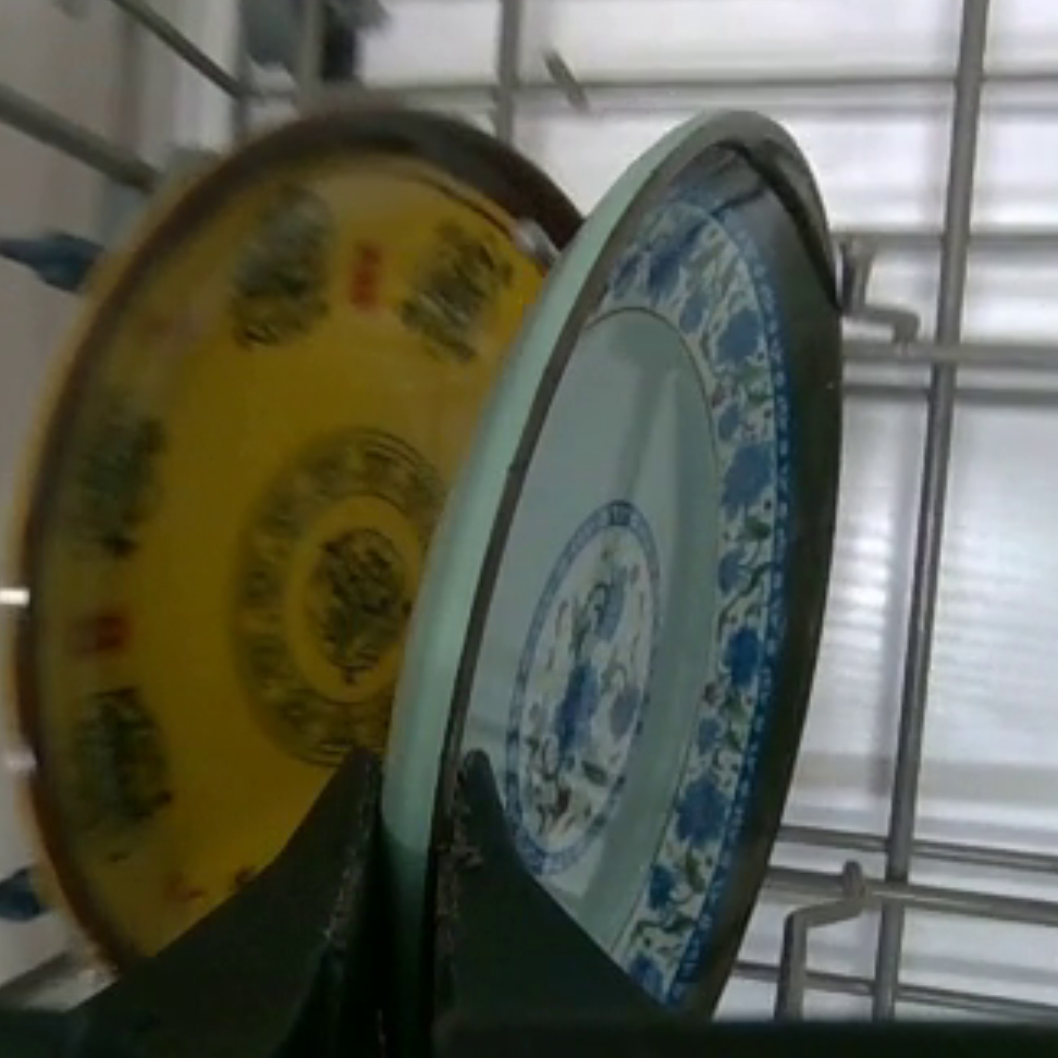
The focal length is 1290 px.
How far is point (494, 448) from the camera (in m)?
0.12
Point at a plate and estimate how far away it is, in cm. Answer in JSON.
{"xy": [285, 354], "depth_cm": 19.0}
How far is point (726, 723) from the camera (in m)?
0.23
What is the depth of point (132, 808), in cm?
17.4
